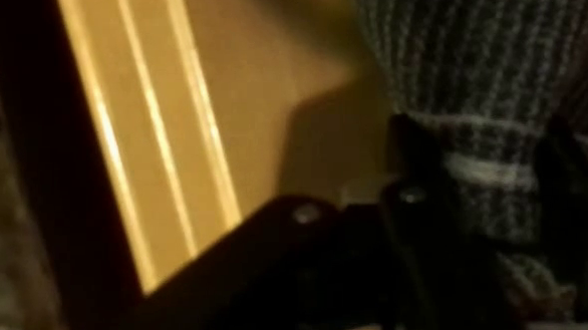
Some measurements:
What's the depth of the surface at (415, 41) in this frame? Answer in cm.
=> Its depth is about 15.4 cm.
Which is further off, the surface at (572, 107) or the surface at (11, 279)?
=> The surface at (572, 107) is deeper.
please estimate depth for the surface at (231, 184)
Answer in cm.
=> 16.9 cm.
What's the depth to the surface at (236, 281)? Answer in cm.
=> About 10.5 cm.
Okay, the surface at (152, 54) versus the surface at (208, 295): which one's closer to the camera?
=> That's the surface at (208, 295).
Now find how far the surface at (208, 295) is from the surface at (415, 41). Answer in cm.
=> My estimate is 7.8 cm.
